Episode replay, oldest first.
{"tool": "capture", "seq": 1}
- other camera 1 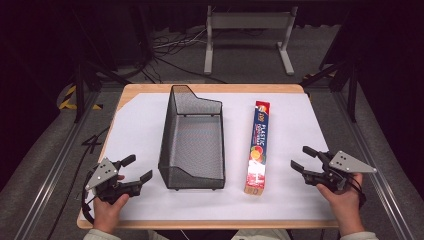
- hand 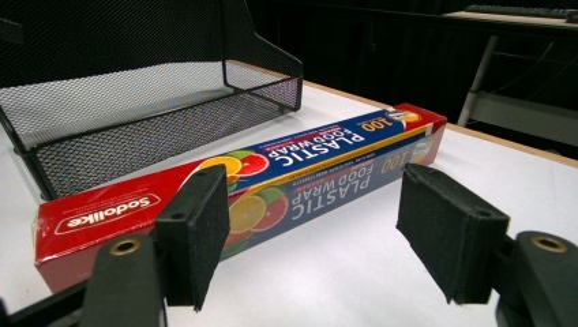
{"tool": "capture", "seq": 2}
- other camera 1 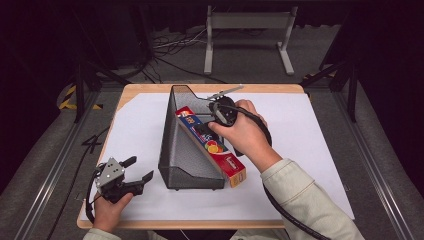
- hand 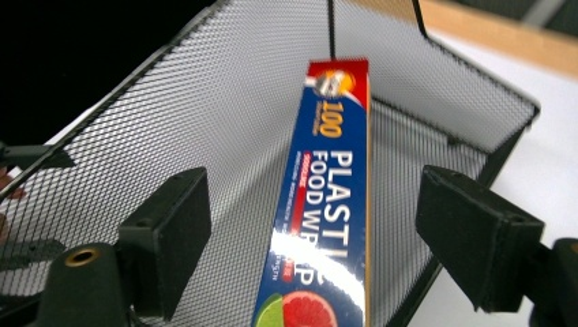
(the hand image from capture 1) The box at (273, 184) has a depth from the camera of 20.2 centimeters.
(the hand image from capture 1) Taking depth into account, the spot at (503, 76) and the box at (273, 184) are 187.9 centimeters apart.
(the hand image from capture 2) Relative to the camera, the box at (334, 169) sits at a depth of 18.1 centimeters.
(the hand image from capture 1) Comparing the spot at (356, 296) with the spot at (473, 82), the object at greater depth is the spot at (473, 82).
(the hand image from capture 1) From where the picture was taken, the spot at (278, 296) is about 18.8 centimeters away.
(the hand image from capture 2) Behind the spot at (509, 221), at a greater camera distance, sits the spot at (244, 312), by 17.2 centimeters.
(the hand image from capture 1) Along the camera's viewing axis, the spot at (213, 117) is 31.7 centimeters out.
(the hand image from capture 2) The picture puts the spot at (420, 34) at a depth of 21.1 centimeters.
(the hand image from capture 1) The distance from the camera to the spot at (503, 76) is 158.8 centimeters.
